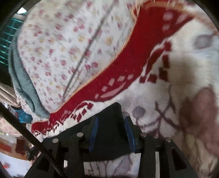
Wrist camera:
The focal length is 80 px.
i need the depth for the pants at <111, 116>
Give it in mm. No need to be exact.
172 millimetres.
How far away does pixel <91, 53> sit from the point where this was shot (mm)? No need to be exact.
248 millimetres.
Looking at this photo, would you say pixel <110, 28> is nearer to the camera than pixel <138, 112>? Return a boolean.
False
